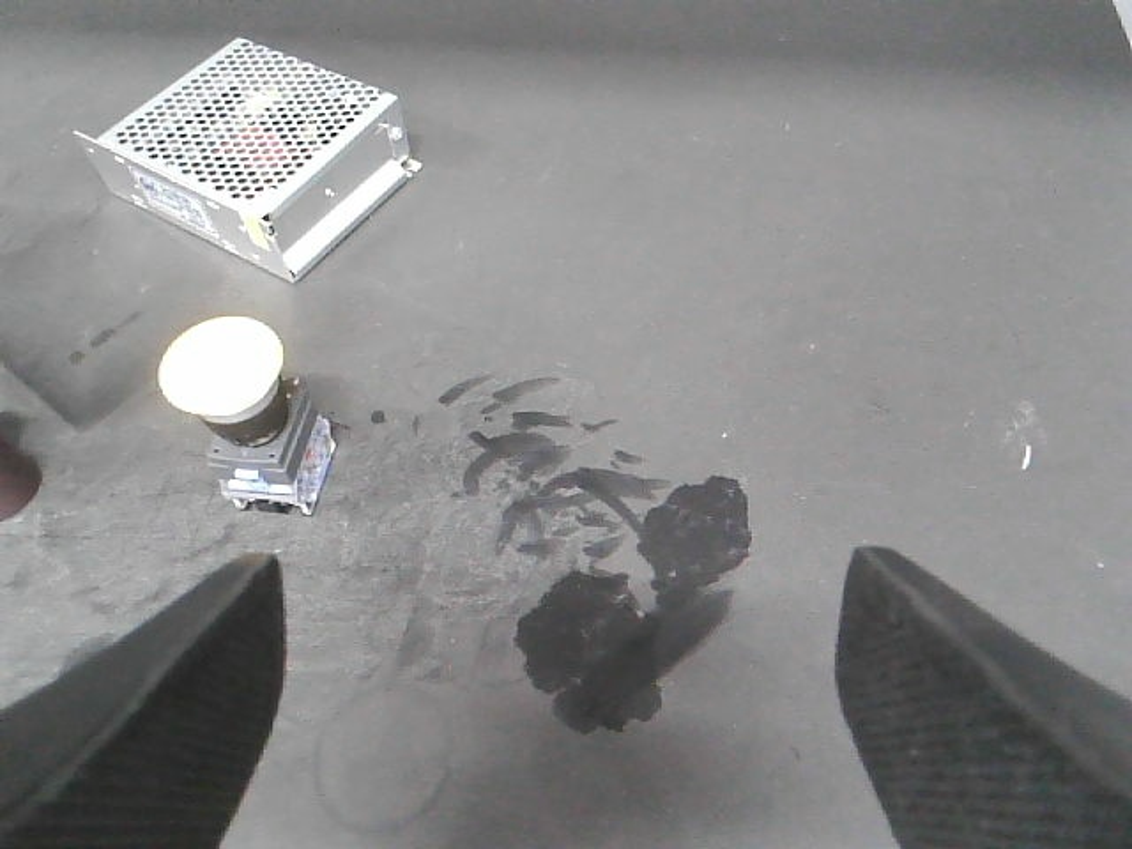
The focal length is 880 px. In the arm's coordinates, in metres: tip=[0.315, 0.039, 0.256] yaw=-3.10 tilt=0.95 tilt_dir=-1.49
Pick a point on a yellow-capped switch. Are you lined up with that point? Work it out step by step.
Yellow-capped switch: pixel (250, 411)
Going straight down, the gripper lands at: (587, 819)
Offset right in the picture: about -0.108 m
Offset up in the picture: about 0.115 m
Picture right, in the arm's axes = (cos(yaw), sin(yaw)) = (cos(-3.10), sin(-3.10)) = (-0.999, -0.042)
Picture up, in the arm's axes = (-sin(yaw), cos(yaw)) = (0.042, -0.999)
Move = offset right * picture right + offset up * picture up = -0.108 * (-0.999, -0.042) + 0.115 * (0.042, -0.999) = (0.113, -0.110) m
Target = tip + move = (0.315, 0.039) + (0.113, -0.110) = (0.428, -0.071) m
Distance to move = sqrt(0.113^2 + (-0.110)^2) = 0.158 m
Lined up (within 0.02 m)? 0.158 >= 0.02, so no
